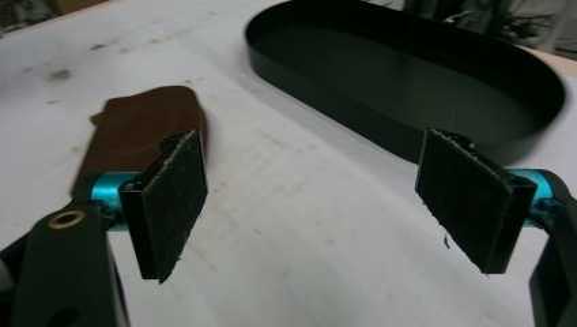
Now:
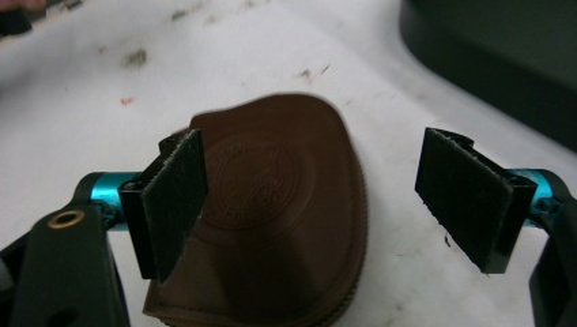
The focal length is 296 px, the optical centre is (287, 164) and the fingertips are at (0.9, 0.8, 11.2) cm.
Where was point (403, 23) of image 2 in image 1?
[250, 55]
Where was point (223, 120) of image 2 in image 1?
[128, 101]
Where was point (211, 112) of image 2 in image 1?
[120, 97]
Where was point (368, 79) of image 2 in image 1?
[226, 83]
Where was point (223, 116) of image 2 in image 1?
[130, 100]
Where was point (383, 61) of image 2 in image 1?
[236, 74]
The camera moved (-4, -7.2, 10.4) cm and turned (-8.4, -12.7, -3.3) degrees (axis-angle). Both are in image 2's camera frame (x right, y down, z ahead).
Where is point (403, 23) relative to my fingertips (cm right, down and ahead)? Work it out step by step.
In image 1: (250, 55)
Lens distortion: small
With the camera's turn undone = (250, 55) rotated by (8.4, 12.7, 3.3) degrees = (324, 2)
Disparity in x = 324 − 403 = -79 px
Pixels from centre = 324 − 287 = 37 px
Depth = (focal length × move right − pixels from centre × move ahead) / disparity = (296 × (-4) − 37 × 10.4) / (-79) = (-1184 − 384.8) / (-79) = -1568.8 / (-79) = 19.9 cm
Right of the camera = (x − centre x) × depth / focal length = (403 − 287) × 19.9 / 296 = 7.8 cm
Down from the camera = (y − centre y) × depth / focal length = (23 − 164) × 19.9 / 296 = -9.5 cm
From the fingertips = (right, down, depth) − fingertips = (7.8, -9.5, 19.9) − (0.9, 0.8, 11.2) = (6.9, -10.3, 8.7) cm
Between the fingers? no
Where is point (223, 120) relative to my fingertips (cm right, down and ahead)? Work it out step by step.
In image 1: (128, 101)
Lens distortion: small
With the camera's turn undone = (128, 101) rotated by (8.4, 12.7, 3.3) degrees = (205, 54)
Disparity in y = 54 − 120 = -66 px
Pixels from centre = 54 − 164 = -110 px
Depth = (focal length × move down − pixels from centre × move ahead) / disparity = (296 × (-7.2) − (-110) × 10.4) / (-66) = (-2131.2 − (-1144)) / (-66) = -987.2 / (-66) = 15.0 cm
Right of the camera = (x − centre x) × depth / focal length = (223 − 287) × 15.0 / 296 = -3.2 cm
Down from the camera = (y − centre y) × depth / focal length = (120 − 164) × 15.0 / 296 = -2.2 cm
From the fingertips = (right, down, depth) − fingertips = (-3.2, -2.2, 15.0) − (0.9, 0.8, 11.2) = (-4.1, -3.0, 3.8) cm
Between the fingers? no
